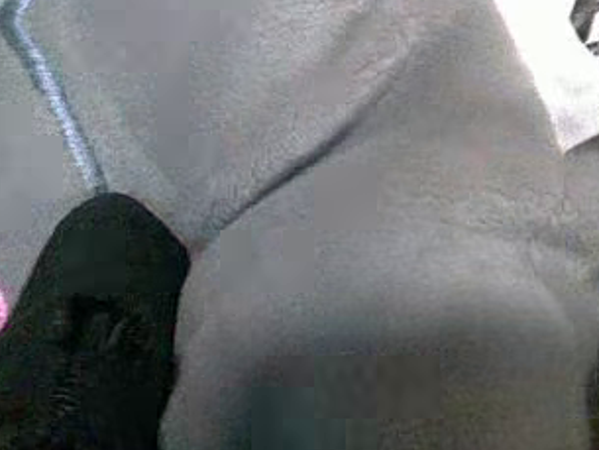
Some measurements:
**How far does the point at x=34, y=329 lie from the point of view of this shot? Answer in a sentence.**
The point at x=34, y=329 is at a depth of 7.1cm.

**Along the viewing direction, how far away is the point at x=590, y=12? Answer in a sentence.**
The camera is separated from the point at x=590, y=12 by 8.6cm.

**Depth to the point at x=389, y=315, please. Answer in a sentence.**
Relative to the camera, the point at x=389, y=315 sits at a depth of 6.8cm.

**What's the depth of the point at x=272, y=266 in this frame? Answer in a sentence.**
The image puts the point at x=272, y=266 at a depth of 7.5cm.

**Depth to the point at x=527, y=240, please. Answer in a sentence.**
In this image, the depth of the point at x=527, y=240 is roughly 7.4cm.

